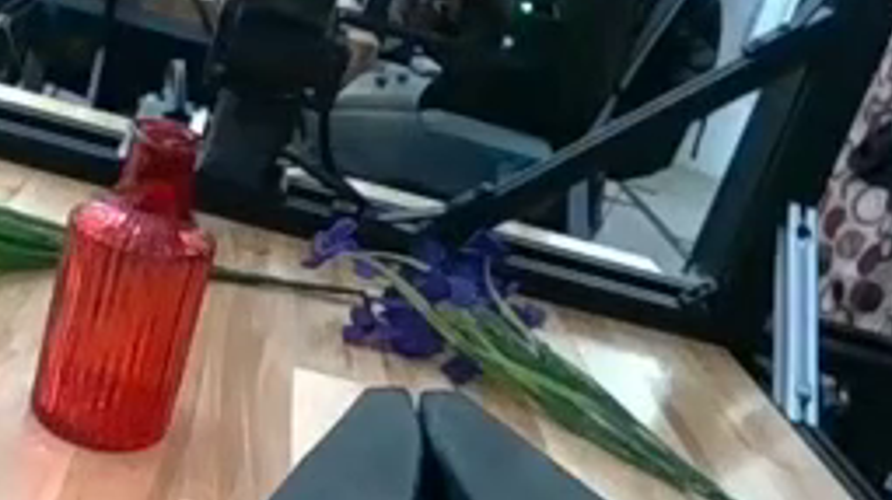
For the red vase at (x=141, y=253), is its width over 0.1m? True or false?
False.
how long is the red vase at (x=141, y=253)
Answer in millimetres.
134mm.
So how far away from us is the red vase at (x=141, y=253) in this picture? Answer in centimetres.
43.4cm.
